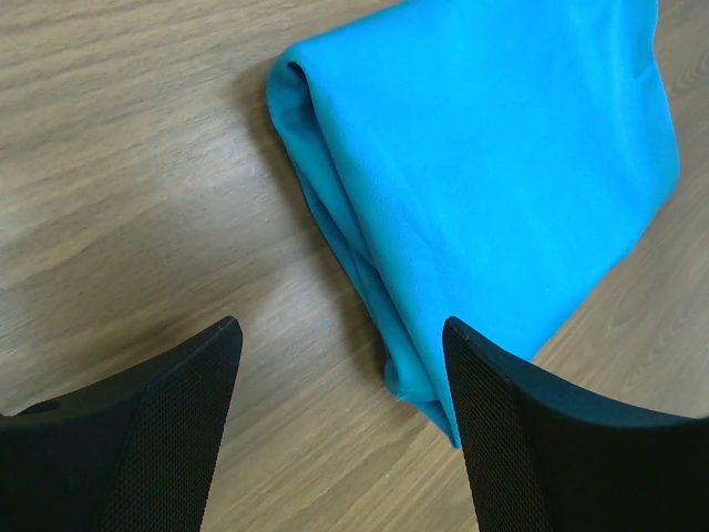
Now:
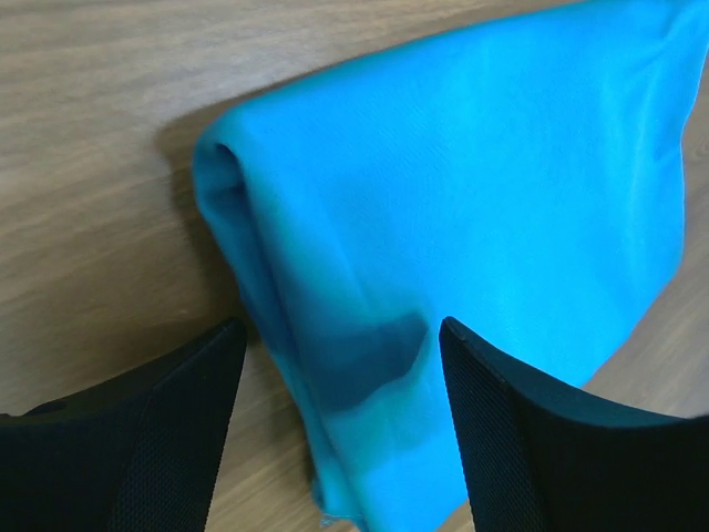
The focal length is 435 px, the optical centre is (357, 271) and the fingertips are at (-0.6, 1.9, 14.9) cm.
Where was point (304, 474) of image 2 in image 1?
[377, 370]
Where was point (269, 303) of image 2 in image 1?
[341, 208]
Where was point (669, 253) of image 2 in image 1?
[665, 161]
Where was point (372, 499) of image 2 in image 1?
[436, 360]
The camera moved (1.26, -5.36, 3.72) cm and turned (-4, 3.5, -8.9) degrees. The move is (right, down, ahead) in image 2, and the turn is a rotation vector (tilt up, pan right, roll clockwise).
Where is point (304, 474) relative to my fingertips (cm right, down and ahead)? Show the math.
In image 1: (377, 370)
Lens distortion: small
Corrected for the turn = (377, 370) rotated by (4, -3.5, 8.9) degrees = (337, 338)
Disparity in y = 338 - 474 = -136 px
Pixels from centre = 338 - 271 = 67 px
Depth = (focal length · move down - pixels from centre · move ahead) / disparity = (435 · (-5.36) - 67 · 3.72) / (-136) = (-2331.6 - 249.24) / (-136) = -2580.84 / (-136) = 19.0 cm
Right of the camera = (x - centre x) · depth / focal length = (304 - 357) · 19.0 / 435 = -2.3 cm
Down from the camera = (y - centre y) · depth / focal length = (474 - 271) · 19.0 / 435 = 8.9 cm
Offset = (right, down, depth) - fingertips = (-2.3, 8.9, 19.0) - (-0.6, 1.9, 14.9) = (-1.7, 7.0, 4.1) cm
Would closing now pinch that exact spot? no
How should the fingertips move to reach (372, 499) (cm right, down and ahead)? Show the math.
In image 1: (436, 360)
Lens distortion: small
Corrected for the turn = (436, 360) rotated by (4, -3.5, 8.9) degrees = (396, 337)
Disparity in y = 337 - 499 = -162 px
Pixels from centre = 337 - 271 = 66 px
Depth = (focal length · move down - pixels from centre · move ahead) / disparity = (435 · (-5.36) - 66 · 3.72) / (-162) = (-2331.6 - 245.52) / (-162) = -2577.12 / (-162) = 15.9 cm
Right of the camera = (x - centre x) · depth / focal length = (372 - 357) · 15.9 / 435 = 0.5 cm
Down from the camera = (y - centre y) · depth / focal length = (499 - 271) · 15.9 / 435 = 8.3 cm
Offset = (right, down, depth) - fingertips = (0.5, 8.3, 15.9) - (-0.6, 1.9, 14.9) = (1.1, 6.4, 1.0) cm
Would closing now pinch that exact spot? no
